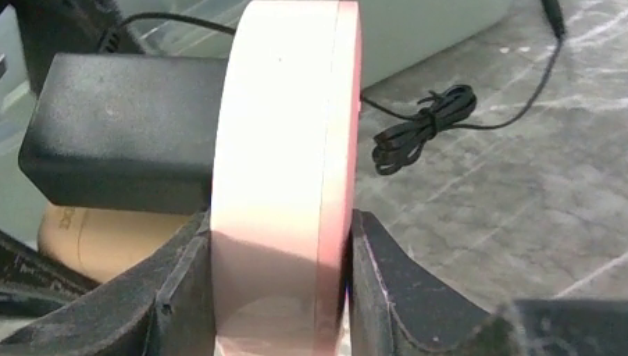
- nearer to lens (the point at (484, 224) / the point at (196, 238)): point at (196, 238)
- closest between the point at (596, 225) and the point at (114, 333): point at (114, 333)
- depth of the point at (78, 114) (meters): 0.14
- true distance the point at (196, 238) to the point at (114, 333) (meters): 0.05
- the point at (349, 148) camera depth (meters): 0.12
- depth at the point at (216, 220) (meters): 0.12
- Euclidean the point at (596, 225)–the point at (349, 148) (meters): 0.18
